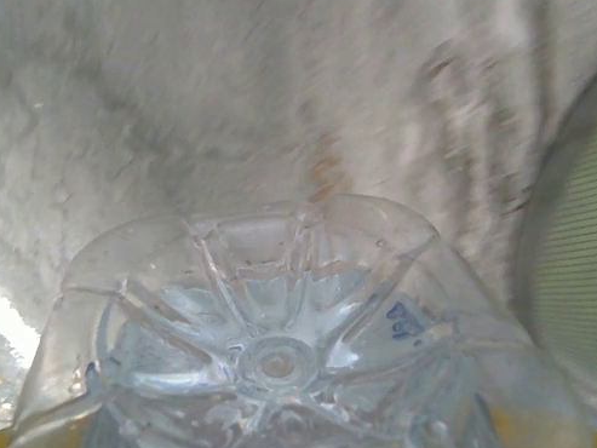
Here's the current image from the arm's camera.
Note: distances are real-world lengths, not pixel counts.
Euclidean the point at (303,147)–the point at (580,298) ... 15cm
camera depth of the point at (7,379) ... 15cm
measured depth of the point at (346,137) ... 18cm
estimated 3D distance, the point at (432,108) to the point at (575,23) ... 8cm
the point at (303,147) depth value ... 17cm
